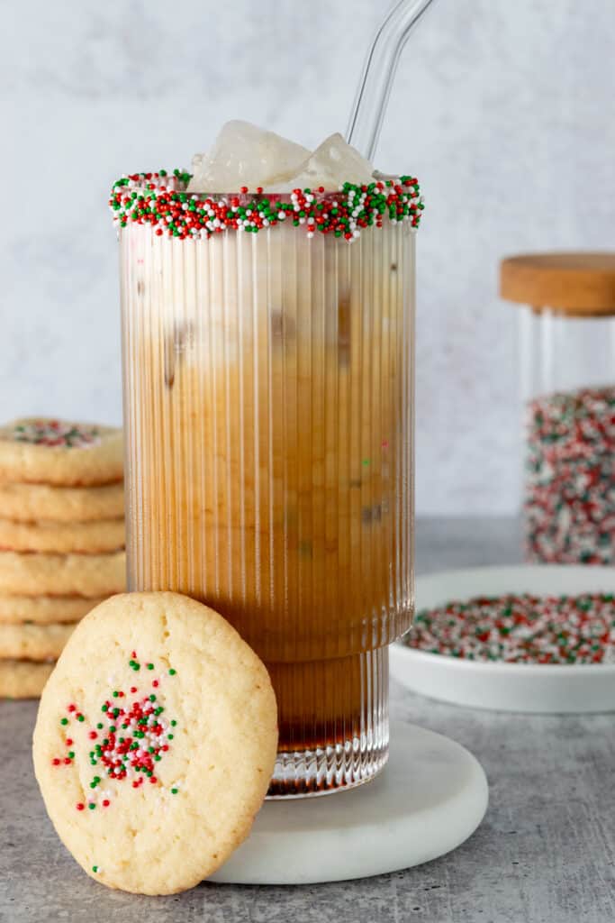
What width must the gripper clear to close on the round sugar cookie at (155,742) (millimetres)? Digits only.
68

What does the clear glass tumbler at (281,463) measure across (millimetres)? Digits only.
67

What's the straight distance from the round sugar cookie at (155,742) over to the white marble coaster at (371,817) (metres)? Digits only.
0.057

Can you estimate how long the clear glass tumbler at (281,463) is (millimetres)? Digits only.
140

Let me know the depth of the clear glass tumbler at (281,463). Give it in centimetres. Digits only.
49.8

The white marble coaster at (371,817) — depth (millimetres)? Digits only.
507

